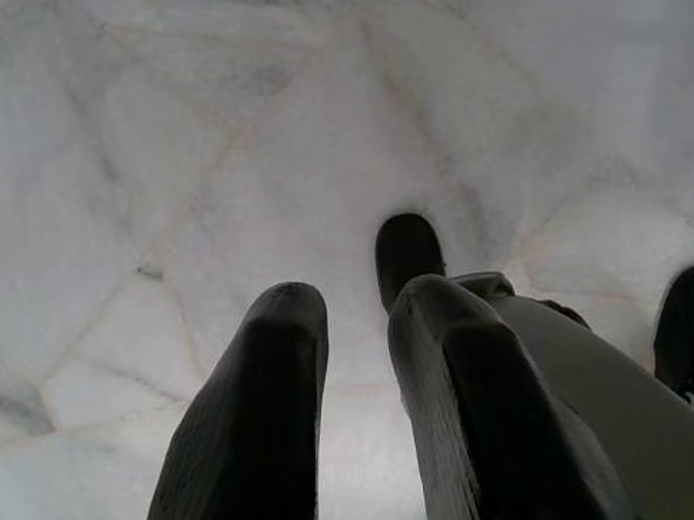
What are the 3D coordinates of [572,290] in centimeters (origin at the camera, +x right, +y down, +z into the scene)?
(24.5, 3.3, 65.0)

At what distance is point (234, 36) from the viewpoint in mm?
637

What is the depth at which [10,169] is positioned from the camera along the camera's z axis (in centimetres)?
66.4

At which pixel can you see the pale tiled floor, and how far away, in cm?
[70, 135], 65.6 cm

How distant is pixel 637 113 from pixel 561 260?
173mm

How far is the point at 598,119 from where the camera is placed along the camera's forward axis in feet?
2.09

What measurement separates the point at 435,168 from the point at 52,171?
43.7 centimetres

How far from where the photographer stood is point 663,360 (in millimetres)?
639

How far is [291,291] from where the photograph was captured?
0.10m

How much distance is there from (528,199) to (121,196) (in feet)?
1.49

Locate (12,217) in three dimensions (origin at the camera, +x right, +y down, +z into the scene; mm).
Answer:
(-394, -51, 669)

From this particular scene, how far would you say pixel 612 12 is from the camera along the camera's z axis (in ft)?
2.06

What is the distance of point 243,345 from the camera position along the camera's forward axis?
2.99 inches

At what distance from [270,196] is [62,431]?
1.244 feet

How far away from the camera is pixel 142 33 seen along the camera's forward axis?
641mm
